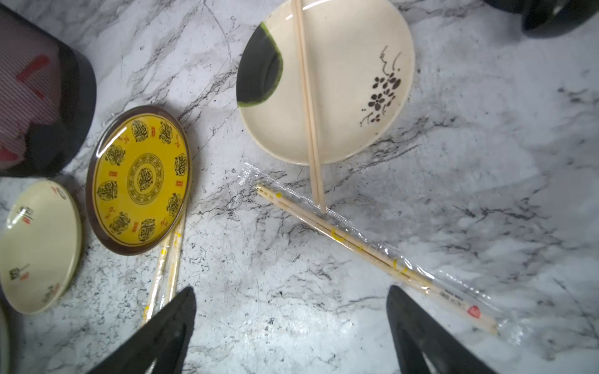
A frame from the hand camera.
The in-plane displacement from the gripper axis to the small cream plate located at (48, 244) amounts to 13 inches left and 4 inches down.
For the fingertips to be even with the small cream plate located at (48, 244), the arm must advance 6 inches.
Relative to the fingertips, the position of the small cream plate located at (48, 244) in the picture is higher.
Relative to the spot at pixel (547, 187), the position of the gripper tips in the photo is lower.
